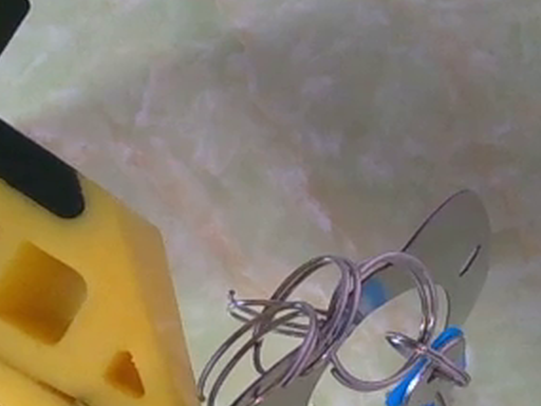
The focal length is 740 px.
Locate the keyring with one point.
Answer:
(283, 319)

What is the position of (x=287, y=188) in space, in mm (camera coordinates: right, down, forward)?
(7, -6, 325)

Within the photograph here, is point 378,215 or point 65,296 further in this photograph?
point 378,215

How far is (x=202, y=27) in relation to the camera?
1.221ft

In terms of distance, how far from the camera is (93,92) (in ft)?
1.234

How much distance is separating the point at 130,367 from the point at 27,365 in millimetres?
13

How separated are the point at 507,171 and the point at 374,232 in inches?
2.26

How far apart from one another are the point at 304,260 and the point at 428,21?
0.121 m

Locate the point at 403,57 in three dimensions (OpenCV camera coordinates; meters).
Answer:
(0.058, -0.063, 0.335)

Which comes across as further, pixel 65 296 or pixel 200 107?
pixel 200 107

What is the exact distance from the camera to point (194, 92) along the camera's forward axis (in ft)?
1.177

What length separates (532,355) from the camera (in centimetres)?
27.2

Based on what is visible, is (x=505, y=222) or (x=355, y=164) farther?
(x=355, y=164)

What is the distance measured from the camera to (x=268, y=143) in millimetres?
337

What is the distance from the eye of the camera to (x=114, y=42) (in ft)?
1.262

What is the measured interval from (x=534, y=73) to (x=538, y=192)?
5.3 cm

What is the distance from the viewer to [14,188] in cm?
8.8

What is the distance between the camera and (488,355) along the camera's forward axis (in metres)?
0.276
